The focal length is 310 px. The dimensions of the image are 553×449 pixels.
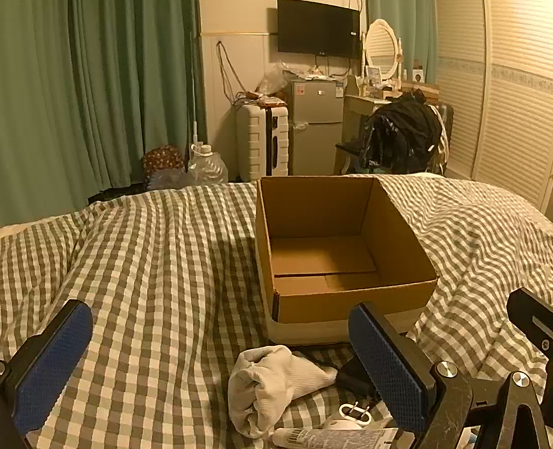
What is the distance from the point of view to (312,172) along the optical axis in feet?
7.297

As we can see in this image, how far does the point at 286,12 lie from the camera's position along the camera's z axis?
192.1 cm

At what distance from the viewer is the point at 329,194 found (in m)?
0.471

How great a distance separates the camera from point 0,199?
74.7 centimetres

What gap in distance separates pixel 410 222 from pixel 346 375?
36.0cm

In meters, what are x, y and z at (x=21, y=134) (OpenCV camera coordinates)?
(-1.004, -0.366, 0.899)

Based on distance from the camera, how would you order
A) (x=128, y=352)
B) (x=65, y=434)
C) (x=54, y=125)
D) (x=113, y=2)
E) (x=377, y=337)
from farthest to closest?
(x=113, y=2) → (x=54, y=125) → (x=128, y=352) → (x=65, y=434) → (x=377, y=337)

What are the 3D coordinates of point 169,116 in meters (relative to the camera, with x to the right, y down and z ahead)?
(-0.800, -0.835, 2.180)

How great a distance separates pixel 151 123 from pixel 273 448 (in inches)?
91.86

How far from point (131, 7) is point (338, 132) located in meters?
1.760

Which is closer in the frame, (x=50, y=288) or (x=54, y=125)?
(x=50, y=288)

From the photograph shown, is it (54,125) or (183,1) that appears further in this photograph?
(183,1)

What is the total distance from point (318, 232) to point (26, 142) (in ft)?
3.991

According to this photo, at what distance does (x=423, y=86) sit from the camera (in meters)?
2.146

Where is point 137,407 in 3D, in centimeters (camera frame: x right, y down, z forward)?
(-10.2, 14.7, 19.7)

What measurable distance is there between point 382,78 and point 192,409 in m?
2.698

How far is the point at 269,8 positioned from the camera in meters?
1.927

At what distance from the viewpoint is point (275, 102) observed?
1875mm

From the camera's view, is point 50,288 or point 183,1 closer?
point 50,288

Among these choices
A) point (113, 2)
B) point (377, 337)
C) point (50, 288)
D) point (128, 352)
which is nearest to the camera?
point (377, 337)

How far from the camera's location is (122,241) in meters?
0.357

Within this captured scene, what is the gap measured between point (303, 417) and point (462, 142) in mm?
3009

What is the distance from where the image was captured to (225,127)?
2.251 meters
